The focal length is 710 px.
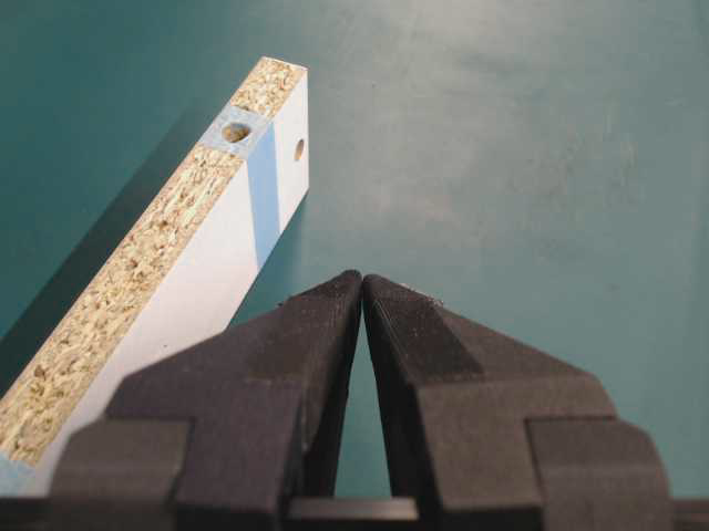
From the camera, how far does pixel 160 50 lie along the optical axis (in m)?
0.293

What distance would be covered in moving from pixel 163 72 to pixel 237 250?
12.1cm

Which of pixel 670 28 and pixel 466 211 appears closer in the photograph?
pixel 466 211

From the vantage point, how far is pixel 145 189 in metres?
0.246

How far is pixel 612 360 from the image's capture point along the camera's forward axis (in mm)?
205

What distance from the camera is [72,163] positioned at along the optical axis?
0.828ft

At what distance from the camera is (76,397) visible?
14.1cm

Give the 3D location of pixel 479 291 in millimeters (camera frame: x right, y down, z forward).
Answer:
(44, 10, 224)

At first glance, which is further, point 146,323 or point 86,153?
point 86,153

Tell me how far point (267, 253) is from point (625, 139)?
0.146m

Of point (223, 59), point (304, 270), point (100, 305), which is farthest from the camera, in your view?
point (223, 59)

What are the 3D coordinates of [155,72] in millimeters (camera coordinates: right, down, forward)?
(-75, -76, 285)

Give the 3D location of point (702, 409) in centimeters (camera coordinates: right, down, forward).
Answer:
(10.0, 4.1, 19.5)

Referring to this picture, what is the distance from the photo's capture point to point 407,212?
0.243m

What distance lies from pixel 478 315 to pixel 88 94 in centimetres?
17.3

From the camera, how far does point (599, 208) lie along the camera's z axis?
0.812 feet

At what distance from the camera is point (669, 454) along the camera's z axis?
188mm

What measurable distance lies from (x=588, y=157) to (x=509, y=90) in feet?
0.148

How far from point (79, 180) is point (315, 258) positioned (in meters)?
0.090

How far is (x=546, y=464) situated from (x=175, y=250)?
115 mm

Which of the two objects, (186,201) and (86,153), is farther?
(86,153)

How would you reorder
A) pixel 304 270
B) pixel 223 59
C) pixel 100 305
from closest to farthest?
pixel 100 305
pixel 304 270
pixel 223 59

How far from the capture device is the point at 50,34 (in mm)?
298
